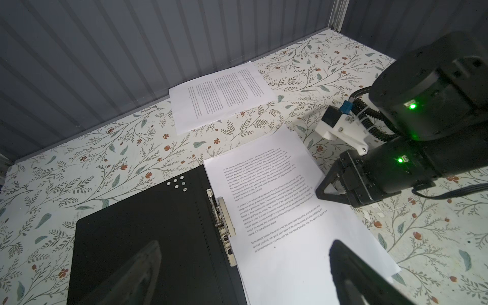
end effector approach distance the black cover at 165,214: 19 cm
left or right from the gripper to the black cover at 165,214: left
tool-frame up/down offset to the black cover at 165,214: 17 cm down
